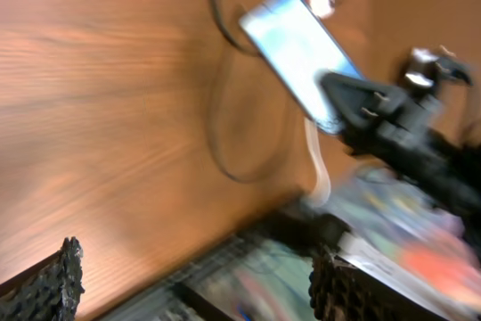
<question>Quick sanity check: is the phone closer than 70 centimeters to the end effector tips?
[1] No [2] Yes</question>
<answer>2</answer>
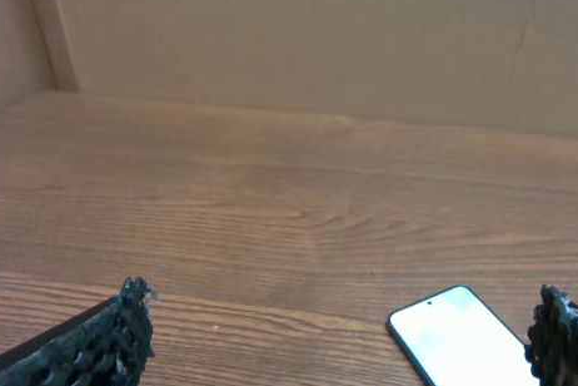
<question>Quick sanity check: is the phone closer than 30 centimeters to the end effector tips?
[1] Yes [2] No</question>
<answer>1</answer>
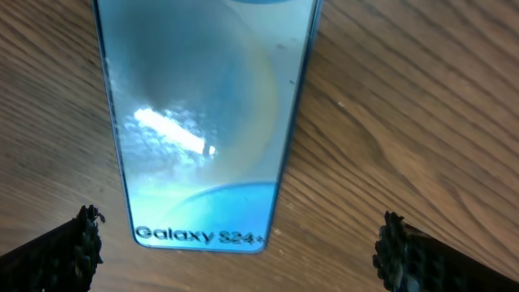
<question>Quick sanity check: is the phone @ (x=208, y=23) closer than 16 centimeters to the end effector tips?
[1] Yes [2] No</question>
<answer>1</answer>
